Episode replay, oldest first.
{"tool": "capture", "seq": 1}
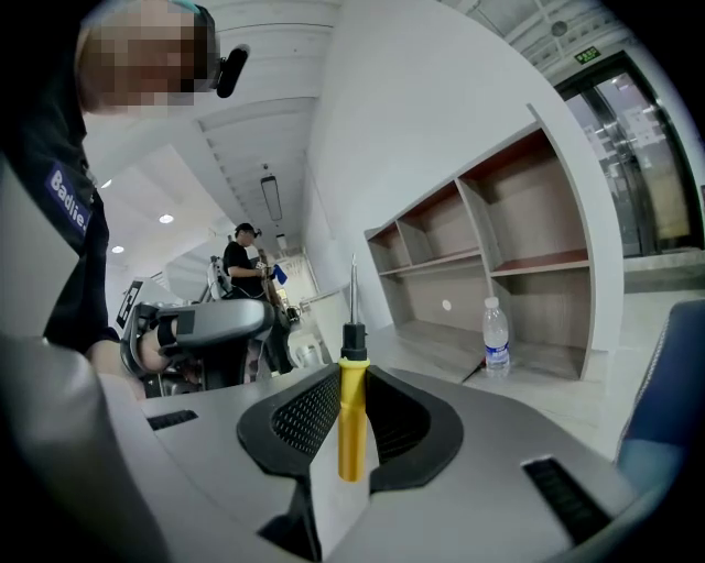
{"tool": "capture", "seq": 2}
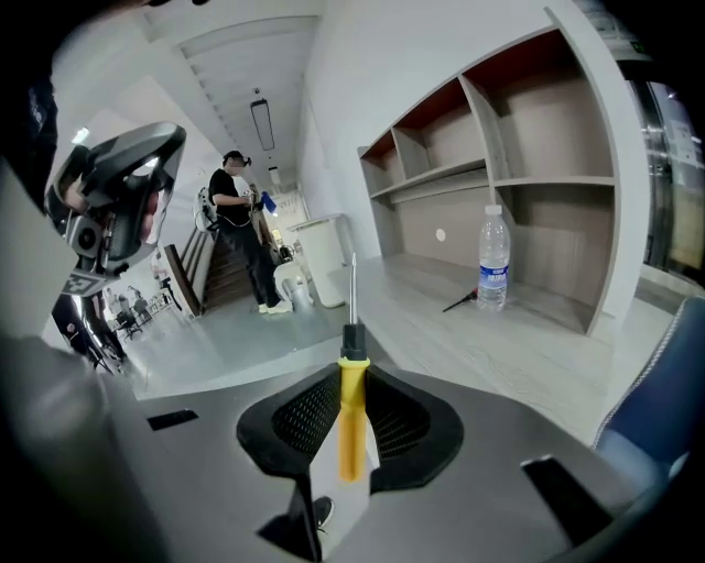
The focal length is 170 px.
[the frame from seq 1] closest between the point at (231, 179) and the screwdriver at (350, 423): the screwdriver at (350, 423)
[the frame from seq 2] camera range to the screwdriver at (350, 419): 9.5 cm
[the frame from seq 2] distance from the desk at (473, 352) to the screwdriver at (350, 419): 25.2 cm
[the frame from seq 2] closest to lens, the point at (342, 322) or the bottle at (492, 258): the bottle at (492, 258)
